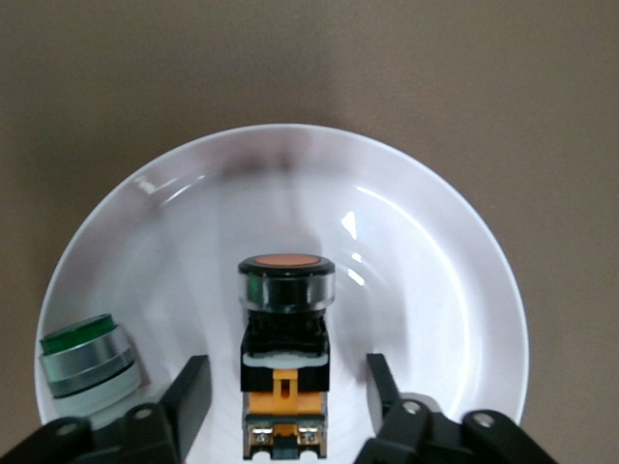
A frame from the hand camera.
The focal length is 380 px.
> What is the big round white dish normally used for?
Serving or holding food
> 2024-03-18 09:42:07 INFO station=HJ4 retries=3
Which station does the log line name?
The log line names station HJ4.
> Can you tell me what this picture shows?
Two push-button switches, one with an orange-red top and one with a green top, are on a white plate on a brown surface, with black gripper fingers reaching in from the bottom.
